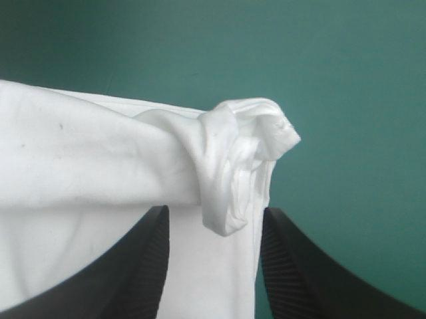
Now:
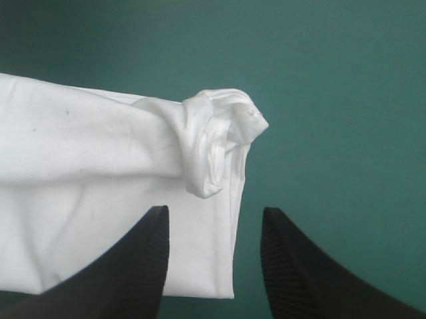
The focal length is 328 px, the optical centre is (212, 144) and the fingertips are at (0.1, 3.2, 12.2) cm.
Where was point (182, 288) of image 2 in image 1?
out of view
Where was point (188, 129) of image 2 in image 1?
[208, 157]
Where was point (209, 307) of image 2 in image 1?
out of view
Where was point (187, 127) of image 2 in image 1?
[207, 154]
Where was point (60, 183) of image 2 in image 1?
[54, 210]
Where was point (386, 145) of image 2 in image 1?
out of view
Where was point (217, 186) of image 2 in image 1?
[241, 220]
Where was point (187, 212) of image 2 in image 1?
[203, 242]
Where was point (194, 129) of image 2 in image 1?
[216, 156]
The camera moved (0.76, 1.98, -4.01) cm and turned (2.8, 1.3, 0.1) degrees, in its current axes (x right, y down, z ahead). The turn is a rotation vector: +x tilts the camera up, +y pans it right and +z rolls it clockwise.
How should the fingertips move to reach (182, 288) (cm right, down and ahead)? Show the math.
Same point in image 1: out of view, so can't triangulate
Estimated depth ≈ 23.4 cm
Right of the camera = (x - centre x) * depth / focal length = (182 - 212) * 23.4 / 328 = -2.1 cm
Down from the camera = (y - centre y) * depth / focal length = (288 - 144) * 23.4 / 328 = 10.3 cm
From the fingertips = (right, down, depth) - fingertips = (-2.1, 10.3, 23.4) - (0.1, 3.2, 12.2) = (-2.2, 7.1, 11.2) cm
Would the fingertips close on that exact spot? no
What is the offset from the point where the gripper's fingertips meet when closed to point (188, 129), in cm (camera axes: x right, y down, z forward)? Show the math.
Same point in image 1: (208, 157)
Lens distortion: small
Corrected for the turn = (208, 157) rotated by (-2.8, -1.3, -0.1) degrees = (201, 173)
Shift in y = 173 - 129 = 44 px
Pixels from centre = 173 - 144 = 29 px
Depth = (focal length * move down - pixels from centre * move ahead) / shift = (328 * 1.98 - 29 * (-4.01)) / 44 = (649.44 - (-116.29)) / 44 = 765.73 / 44 = 17.4 cm
Right of the camera = (x - centre x) * depth / focal length = (188 - 212) * 17.4 / 328 = -1.3 cm
Down from the camera = (y - centre y) * depth / focal length = (129 - 144) * 17.4 / 328 = -0.8 cm
From the fingertips = (right, down, depth) - fingertips = (-1.3, -0.8, 17.4) - (0.1, 3.2, 12.2) = (-1.4, -4.0, 5.2) cm
Would the fingertips close on that exact spot? no
